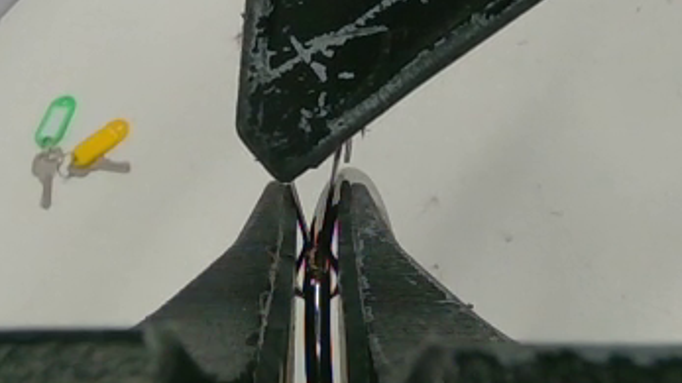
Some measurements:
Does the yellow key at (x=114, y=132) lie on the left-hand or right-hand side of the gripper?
Left.

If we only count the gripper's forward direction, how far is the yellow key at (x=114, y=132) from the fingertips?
0.265 meters.

